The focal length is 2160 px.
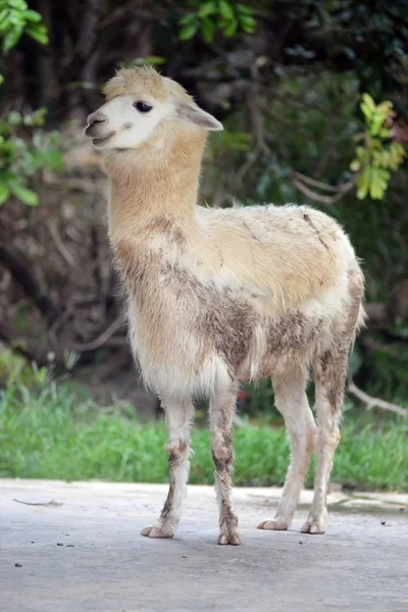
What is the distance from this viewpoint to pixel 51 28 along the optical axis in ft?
66.3

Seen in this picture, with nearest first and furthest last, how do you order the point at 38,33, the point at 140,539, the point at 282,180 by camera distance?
the point at 140,539, the point at 38,33, the point at 282,180

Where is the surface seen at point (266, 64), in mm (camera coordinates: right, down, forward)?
(547, -2103, 18797)

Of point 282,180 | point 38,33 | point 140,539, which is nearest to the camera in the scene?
point 140,539

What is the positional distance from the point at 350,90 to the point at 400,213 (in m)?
1.79

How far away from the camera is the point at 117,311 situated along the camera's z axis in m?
20.4

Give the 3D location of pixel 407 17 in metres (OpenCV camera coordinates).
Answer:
(1.42, -2.01, 15.04)

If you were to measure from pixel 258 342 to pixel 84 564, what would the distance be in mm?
2185

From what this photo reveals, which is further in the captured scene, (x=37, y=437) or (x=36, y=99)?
(x=36, y=99)

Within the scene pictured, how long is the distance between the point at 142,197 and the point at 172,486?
1.24 m

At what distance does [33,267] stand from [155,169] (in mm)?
11558

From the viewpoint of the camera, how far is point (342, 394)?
1062 centimetres

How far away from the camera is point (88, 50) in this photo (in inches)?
774

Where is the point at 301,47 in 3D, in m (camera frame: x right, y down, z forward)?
(0.81, -2.15, 17.94)

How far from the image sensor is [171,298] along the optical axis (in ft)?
29.4

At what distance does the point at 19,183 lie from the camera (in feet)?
50.3

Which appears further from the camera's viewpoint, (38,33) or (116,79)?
(38,33)

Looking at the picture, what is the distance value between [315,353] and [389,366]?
1097cm

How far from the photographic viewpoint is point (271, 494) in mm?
12758

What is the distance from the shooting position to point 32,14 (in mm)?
12367

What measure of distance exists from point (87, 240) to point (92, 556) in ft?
45.9

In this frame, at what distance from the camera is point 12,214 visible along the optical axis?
809 inches

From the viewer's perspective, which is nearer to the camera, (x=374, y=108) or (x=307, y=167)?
(x=374, y=108)
